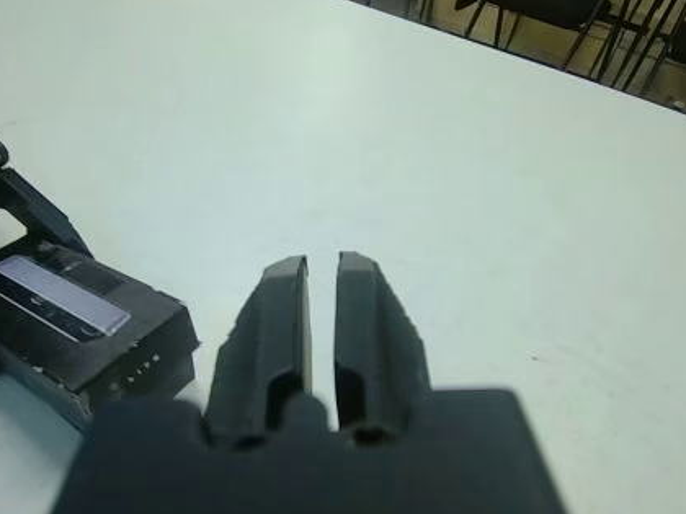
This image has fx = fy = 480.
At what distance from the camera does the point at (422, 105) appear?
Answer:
46.8 cm
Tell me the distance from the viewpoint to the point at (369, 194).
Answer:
34.6 cm
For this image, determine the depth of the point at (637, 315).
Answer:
28.6 cm
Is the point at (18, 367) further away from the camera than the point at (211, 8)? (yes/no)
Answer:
No
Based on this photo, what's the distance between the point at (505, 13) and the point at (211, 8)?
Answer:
234.7 cm
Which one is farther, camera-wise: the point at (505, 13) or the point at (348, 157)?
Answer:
The point at (505, 13)
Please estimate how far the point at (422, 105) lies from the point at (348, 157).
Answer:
13.0 cm
